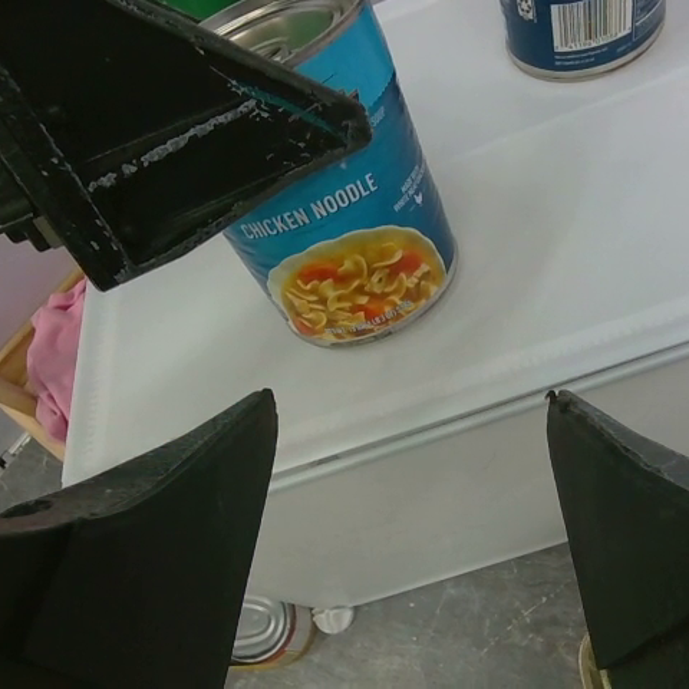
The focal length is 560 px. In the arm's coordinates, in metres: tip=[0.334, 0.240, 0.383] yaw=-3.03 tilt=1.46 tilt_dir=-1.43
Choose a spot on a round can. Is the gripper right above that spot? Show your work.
Round can: at (557, 39)
Where the gripper would land: (531, 603)
Gap right in the picture ≈ 0.067 m
Gap up in the picture ≈ 0.210 m
Picture right, in the arm's axes = (cos(yaw), sin(yaw)) = (cos(-3.03), sin(-3.03)) = (-0.994, -0.111)
Picture up, in the arm's axes = (-sin(yaw), cos(yaw)) = (0.111, -0.994)
Move = gap right × picture right + gap up × picture up = 0.067 × (-0.994, -0.111) + 0.210 × (0.111, -0.994) = (-0.043, -0.216) m
Goal = tip + move = (0.334, 0.240) + (-0.043, -0.216) = (0.291, 0.024) m
Distance to move = √((-0.043)² + (-0.216)²) = 0.220 m
Lined up (within 0.02 m)? 0.220 ≥ 0.02, so no
